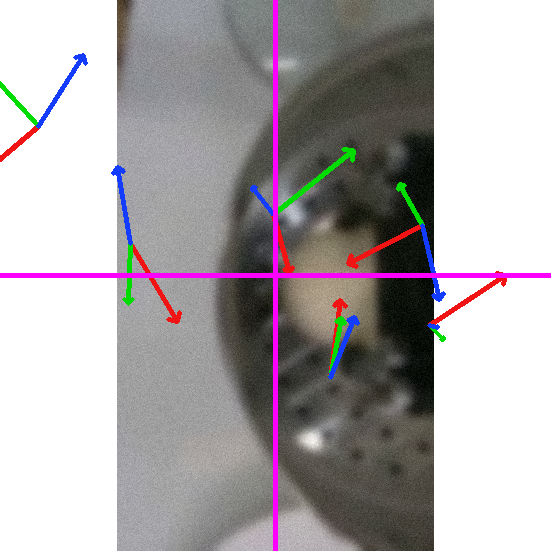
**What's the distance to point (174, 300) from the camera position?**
The distance between the lens and point (174, 300) is 38.0 centimetres.

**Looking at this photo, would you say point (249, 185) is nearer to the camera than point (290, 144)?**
Yep

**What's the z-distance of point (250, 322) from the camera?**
The camera's distance to point (250, 322) comes out to 23.6 centimetres.

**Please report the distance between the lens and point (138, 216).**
The distance between the lens and point (138, 216) is 39.0 centimetres.

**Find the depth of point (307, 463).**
The camera is separated from point (307, 463) by 22.0 centimetres.

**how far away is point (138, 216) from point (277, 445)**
The real-world distance between point (277, 445) and point (138, 216) is approximately 30.8 centimetres.

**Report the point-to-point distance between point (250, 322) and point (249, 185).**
As the crow flies, point (250, 322) to point (249, 185) is 9.3 centimetres.

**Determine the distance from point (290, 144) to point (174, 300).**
The estimated distance from point (174, 300) to point (290, 144) is 21.2 centimetres.

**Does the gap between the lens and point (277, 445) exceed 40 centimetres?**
Nope

